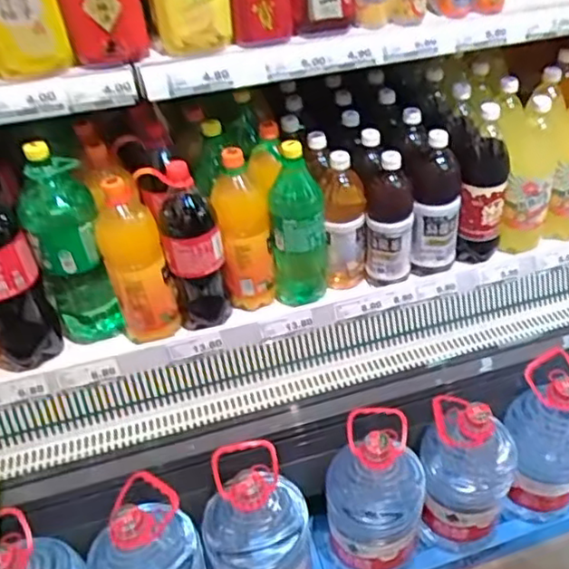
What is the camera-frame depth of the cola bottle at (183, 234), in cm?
96.9
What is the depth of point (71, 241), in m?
0.91
